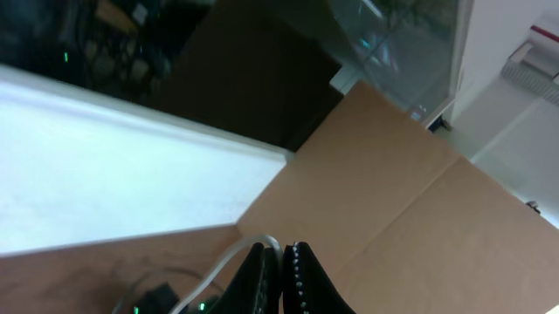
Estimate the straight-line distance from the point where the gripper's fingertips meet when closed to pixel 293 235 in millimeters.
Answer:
1004

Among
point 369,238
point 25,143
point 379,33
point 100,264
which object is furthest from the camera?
point 379,33

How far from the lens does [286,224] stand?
108.1cm

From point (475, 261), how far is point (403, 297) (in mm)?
235

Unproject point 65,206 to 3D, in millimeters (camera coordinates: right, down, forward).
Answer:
(-443, 100, 576)

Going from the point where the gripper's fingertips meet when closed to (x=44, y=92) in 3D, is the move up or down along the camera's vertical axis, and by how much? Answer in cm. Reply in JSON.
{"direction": "up", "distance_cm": 13.1}

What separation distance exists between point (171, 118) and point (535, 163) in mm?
2703

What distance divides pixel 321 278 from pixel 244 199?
3.452 feet

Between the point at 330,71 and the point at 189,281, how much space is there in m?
0.790

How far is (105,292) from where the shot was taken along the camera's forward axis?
0.631m

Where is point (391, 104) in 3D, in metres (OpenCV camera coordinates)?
(0.360, -0.175, 0.926)

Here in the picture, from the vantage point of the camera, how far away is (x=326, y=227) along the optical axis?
3.297 ft

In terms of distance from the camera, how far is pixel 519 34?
5.377 feet

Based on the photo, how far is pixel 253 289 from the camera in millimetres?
65

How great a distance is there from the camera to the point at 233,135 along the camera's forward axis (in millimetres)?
841

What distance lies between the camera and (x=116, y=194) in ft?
2.134

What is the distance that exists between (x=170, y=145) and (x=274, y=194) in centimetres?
55.0

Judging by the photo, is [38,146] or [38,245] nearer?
[38,146]

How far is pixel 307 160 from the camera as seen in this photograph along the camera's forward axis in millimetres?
1065

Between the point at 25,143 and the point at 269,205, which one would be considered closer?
the point at 25,143

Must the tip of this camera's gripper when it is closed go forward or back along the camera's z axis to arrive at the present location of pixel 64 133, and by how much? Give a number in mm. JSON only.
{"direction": "forward", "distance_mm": 376}

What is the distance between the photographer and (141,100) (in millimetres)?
600

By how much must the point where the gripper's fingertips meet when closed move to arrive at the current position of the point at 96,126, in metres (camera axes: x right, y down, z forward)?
(-0.328, -0.090, 0.405)

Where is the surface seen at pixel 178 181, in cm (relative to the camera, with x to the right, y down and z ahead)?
(-27.8, 6.6, 76.5)

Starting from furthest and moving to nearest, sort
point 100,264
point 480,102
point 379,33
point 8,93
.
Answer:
point 480,102 > point 379,33 > point 100,264 > point 8,93

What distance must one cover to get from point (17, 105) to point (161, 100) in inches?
10.22

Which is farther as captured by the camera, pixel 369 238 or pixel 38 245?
pixel 369 238
